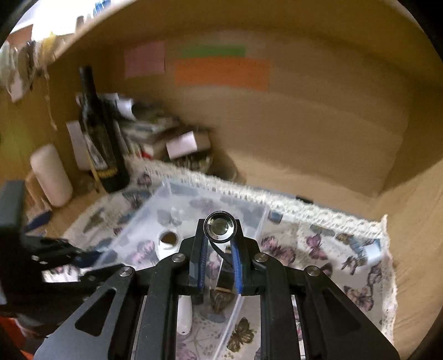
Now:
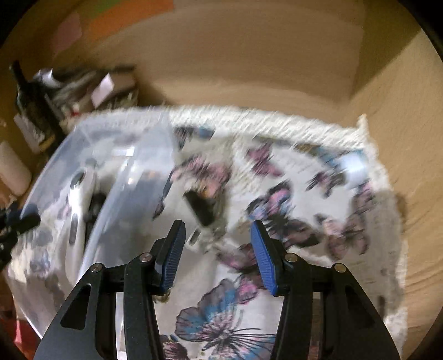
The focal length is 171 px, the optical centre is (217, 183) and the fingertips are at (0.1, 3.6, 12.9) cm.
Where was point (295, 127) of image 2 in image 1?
[338, 221]
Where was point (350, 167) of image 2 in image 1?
[369, 254]
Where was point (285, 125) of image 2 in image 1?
[332, 219]
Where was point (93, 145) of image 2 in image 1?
[169, 199]
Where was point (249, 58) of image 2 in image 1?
[315, 155]
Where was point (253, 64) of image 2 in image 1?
[316, 161]
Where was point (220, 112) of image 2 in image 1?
[289, 202]
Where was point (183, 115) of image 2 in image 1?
[258, 197]
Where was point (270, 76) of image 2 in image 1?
[325, 171]
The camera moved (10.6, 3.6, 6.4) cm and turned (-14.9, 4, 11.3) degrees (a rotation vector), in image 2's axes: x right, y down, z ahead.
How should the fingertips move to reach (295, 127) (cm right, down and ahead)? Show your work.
Match in image 1: (338, 221)
Lens distortion: too large to triangulate
Depth by eye: about 22.0 cm
Right of the camera: about 11.3 cm
Down from the camera: about -8.1 cm
From the fingertips = (right, down, depth) - fingertips = (11.3, -8.1, 22.0) - (0.1, 3.6, 12.9) = (11.2, -11.7, 9.1) cm
Would closing now pinch that exact spot? no
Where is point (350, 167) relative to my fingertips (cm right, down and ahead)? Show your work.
Match in image 1: (369, 254)
Lens distortion: too large to triangulate
Depth by eye: about 15.4 cm
Right of the camera: about 15.5 cm
Down from the camera: about -1.9 cm
From the fingertips = (right, down, depth) - fingertips = (15.5, -1.9, 15.4) - (0.1, 3.6, 12.9) = (15.4, -5.5, 2.5) cm
Would closing now pinch that exact spot? no
